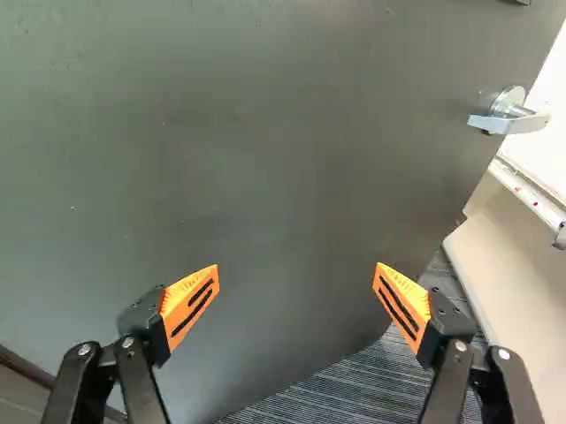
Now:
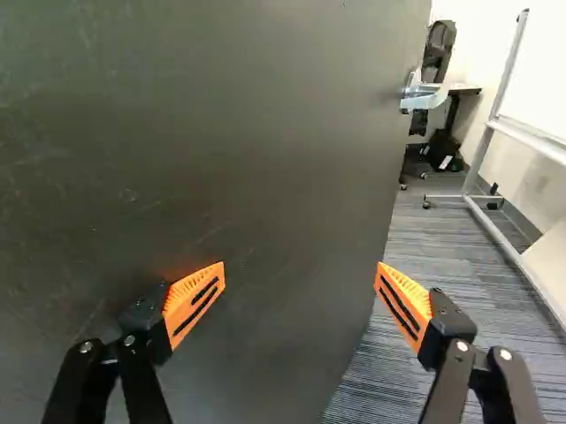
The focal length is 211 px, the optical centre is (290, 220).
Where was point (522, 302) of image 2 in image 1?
[439, 269]
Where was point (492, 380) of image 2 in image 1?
on the gripper
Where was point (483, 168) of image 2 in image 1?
hidden
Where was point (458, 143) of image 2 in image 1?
hidden
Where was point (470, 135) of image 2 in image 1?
hidden
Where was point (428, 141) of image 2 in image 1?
hidden
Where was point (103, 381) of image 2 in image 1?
on the gripper
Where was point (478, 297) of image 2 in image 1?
hidden
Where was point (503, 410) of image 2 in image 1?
on the gripper
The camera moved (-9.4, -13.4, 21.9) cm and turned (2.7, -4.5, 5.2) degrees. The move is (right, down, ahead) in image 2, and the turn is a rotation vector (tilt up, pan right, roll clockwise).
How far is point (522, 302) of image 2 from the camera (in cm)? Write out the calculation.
Same point in image 1: (439, 269)
Lens distortion: too large to triangulate
Depth by eye ≈ 103.2 cm
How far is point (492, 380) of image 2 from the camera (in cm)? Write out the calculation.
Same point in image 1: it moves with the camera, so can't triangulate
Depth by eye ≈ 9.4 cm
